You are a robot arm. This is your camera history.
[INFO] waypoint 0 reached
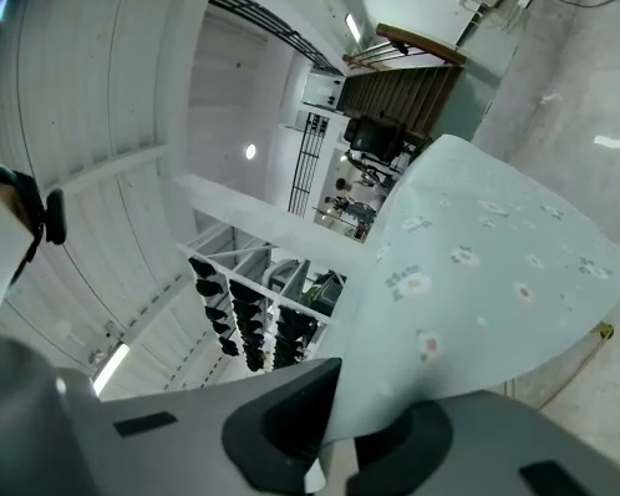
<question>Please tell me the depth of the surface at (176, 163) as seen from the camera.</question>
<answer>1.75 m</answer>
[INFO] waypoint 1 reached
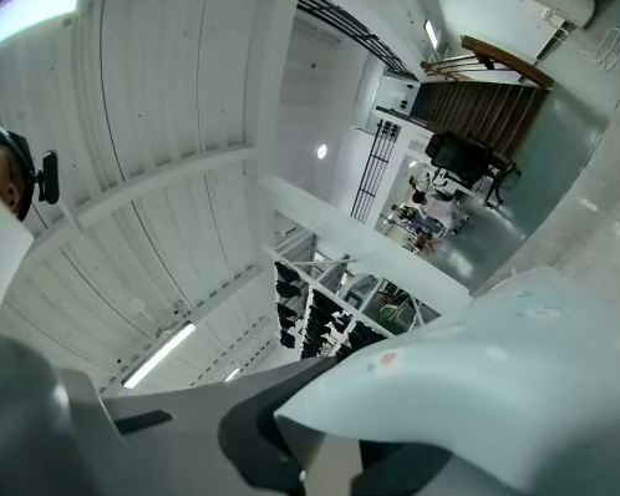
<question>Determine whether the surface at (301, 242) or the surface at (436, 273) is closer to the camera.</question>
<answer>The surface at (436, 273)</answer>
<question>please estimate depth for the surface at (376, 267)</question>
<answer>1.52 m</answer>
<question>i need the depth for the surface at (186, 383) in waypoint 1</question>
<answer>3.08 m</answer>
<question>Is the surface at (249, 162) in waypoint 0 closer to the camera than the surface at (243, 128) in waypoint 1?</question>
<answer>Nope</answer>
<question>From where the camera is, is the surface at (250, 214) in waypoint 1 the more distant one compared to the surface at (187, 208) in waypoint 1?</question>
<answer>Yep</answer>
